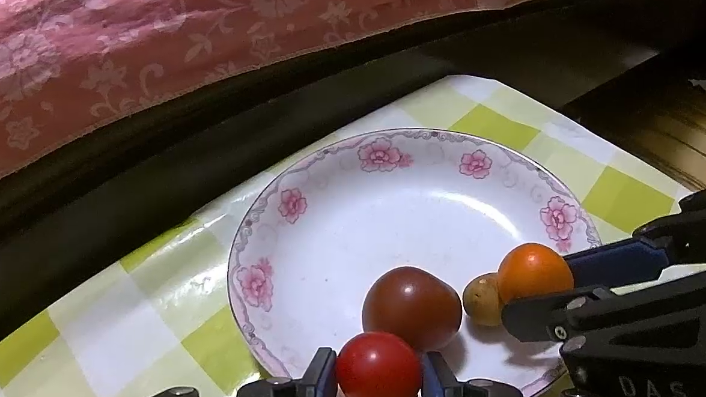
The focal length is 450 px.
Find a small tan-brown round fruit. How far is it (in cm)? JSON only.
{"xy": [480, 298], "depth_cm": 19.1}
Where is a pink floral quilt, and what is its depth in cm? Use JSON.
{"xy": [146, 19], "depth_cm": 19.8}
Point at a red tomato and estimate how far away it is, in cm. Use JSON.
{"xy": [377, 369], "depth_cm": 13.7}
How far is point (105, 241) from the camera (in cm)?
23.4
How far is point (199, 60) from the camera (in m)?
0.228
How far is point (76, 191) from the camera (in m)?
0.212
